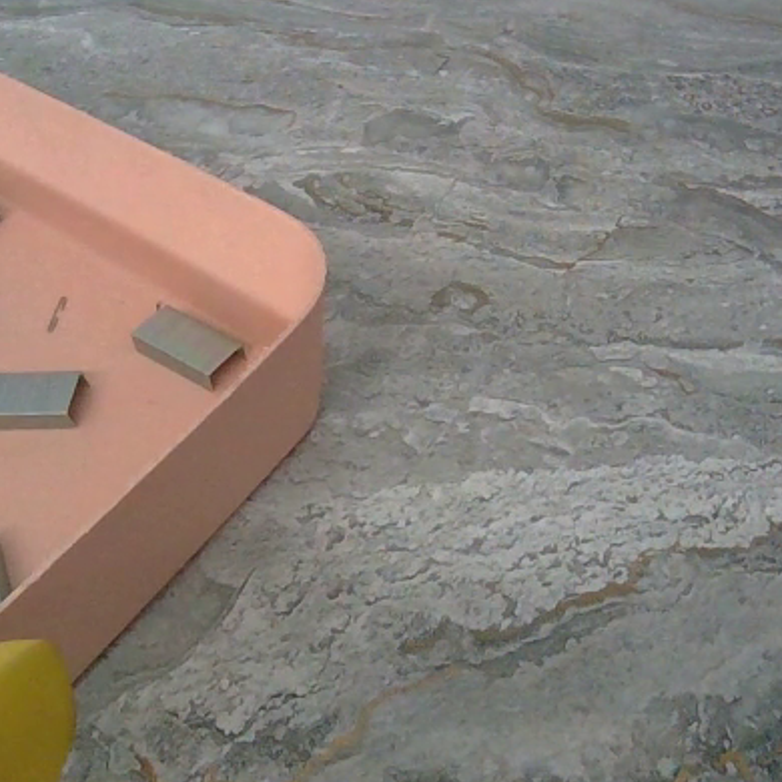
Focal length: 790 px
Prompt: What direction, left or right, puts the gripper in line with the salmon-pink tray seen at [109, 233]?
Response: Left, no doubt.

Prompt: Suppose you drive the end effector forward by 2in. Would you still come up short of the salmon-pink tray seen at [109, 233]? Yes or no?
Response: Yes.

